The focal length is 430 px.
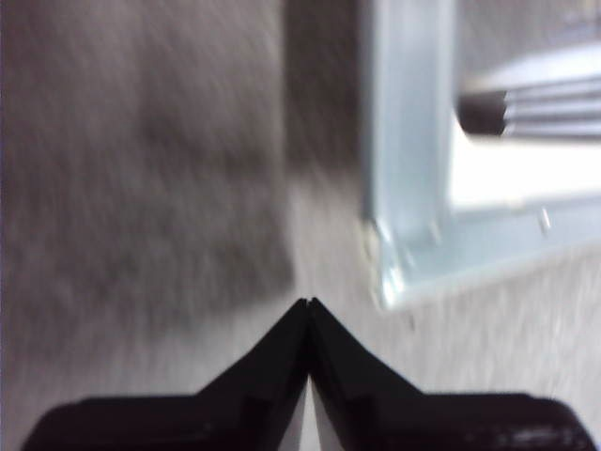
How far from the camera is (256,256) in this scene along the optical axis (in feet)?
0.450

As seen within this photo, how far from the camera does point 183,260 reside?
0.403 ft

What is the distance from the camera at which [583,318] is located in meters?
0.310

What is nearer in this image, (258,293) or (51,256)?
(51,256)

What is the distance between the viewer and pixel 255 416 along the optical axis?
0.208 ft

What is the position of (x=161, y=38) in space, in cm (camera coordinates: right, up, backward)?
(-3.8, 4.9, -11.1)

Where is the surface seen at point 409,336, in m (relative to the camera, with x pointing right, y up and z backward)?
(0.045, -0.049, -0.190)

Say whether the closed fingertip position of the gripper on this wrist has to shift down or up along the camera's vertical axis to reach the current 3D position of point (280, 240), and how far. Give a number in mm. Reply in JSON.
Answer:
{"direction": "up", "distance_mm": 25}

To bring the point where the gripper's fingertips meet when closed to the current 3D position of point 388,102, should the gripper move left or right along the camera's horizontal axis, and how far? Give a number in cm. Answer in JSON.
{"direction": "right", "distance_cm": 2.8}

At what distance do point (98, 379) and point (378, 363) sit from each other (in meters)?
0.075

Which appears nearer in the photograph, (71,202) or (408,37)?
(71,202)

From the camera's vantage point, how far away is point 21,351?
10.1 centimetres

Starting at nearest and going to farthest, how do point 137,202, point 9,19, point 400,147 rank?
point 9,19 → point 137,202 → point 400,147

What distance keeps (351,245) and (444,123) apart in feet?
0.214

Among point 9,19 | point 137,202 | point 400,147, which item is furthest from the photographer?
point 400,147

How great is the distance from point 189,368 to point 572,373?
0.989ft

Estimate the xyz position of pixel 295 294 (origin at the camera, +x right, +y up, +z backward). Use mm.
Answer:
(-4, -24, -148)

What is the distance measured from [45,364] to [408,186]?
0.431ft

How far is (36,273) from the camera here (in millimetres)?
101

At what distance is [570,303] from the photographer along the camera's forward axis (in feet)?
0.958

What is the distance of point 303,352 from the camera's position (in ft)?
0.355

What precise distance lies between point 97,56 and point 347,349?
9.1cm

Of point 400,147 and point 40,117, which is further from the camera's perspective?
point 400,147

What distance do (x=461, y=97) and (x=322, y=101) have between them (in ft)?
0.248

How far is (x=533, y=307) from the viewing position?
0.259 m

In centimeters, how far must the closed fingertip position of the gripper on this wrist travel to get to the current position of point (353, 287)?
4.6

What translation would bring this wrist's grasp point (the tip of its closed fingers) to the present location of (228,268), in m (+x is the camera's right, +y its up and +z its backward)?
(-0.025, 0.017, -0.009)
